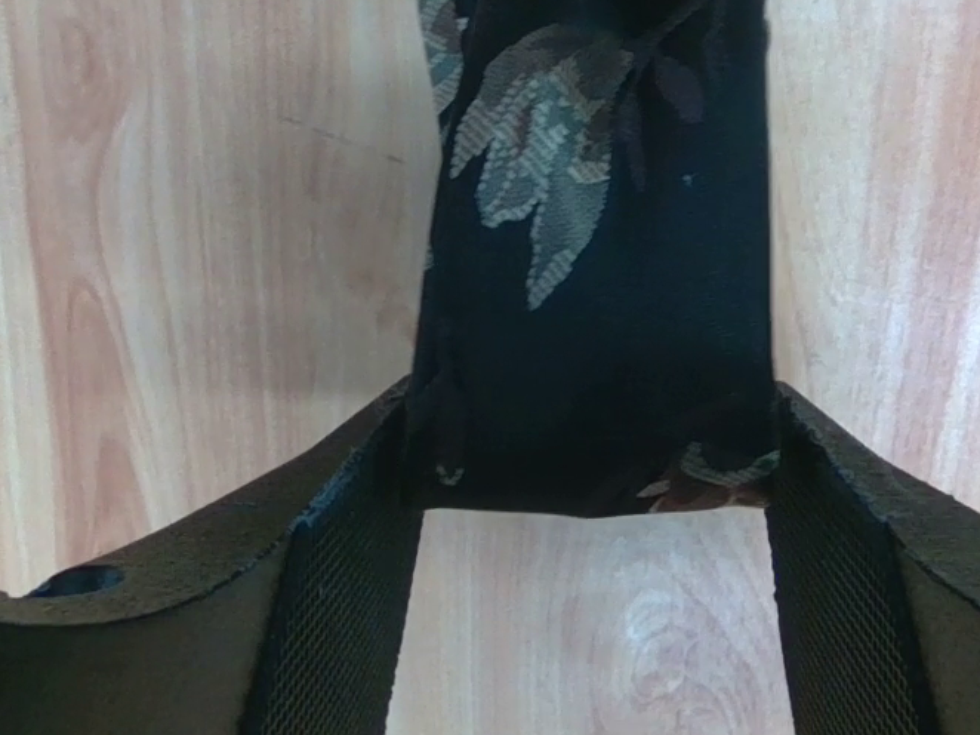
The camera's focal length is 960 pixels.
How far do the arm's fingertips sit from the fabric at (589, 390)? ~2.1 centimetres.
